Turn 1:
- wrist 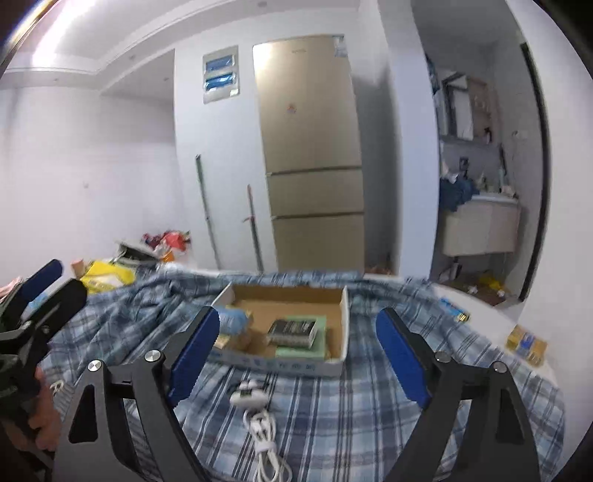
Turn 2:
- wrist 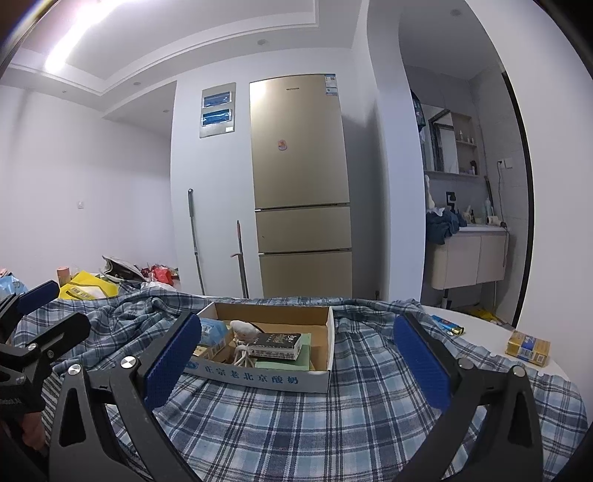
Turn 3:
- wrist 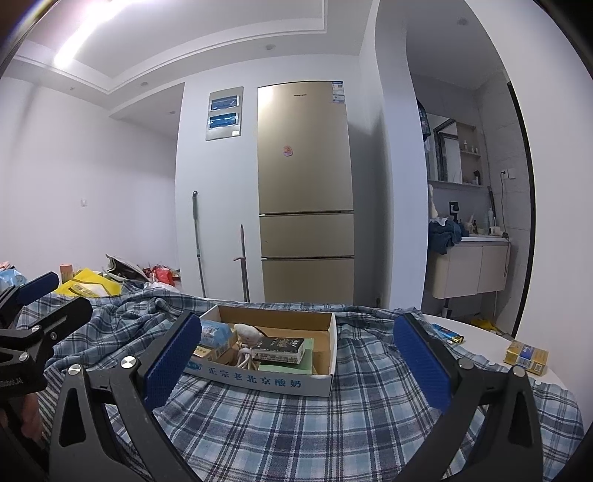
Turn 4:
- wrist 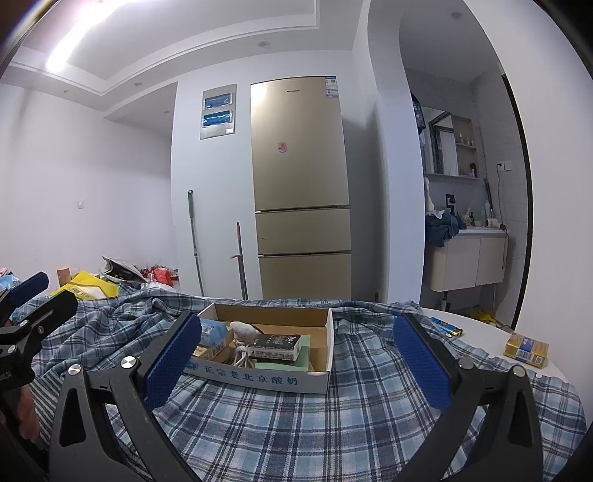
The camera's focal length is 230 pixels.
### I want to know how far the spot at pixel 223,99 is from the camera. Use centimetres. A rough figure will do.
Estimated at 163 cm.

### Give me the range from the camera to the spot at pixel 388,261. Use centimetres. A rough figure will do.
Roughly 133 cm from the viewpoint.

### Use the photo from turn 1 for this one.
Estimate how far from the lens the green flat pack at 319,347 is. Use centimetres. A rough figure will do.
I'd estimate 30 cm.

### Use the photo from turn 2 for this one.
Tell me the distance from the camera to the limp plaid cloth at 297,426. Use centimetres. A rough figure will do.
It's roughly 19 cm from the lens.

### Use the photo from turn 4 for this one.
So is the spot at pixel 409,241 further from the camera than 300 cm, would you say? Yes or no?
no

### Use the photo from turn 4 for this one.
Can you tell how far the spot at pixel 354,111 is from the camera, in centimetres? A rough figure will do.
157 cm or so.

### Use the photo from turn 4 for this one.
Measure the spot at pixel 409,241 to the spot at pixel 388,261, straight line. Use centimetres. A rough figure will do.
About 18 cm, straight-line.

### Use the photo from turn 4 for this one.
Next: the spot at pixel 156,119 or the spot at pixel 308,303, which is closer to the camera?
The nearer one is the spot at pixel 308,303.

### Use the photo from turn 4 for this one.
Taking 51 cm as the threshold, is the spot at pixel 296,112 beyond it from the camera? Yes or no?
yes

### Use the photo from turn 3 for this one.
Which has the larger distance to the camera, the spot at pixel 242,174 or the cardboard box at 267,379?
I'd go with the spot at pixel 242,174.

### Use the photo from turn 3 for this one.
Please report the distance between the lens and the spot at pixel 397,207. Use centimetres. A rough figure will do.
125 cm or so.

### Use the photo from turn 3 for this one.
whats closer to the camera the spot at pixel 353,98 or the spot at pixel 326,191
Going with the spot at pixel 326,191.

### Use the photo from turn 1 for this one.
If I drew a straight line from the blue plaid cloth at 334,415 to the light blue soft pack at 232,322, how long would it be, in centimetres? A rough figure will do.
19 cm or so.

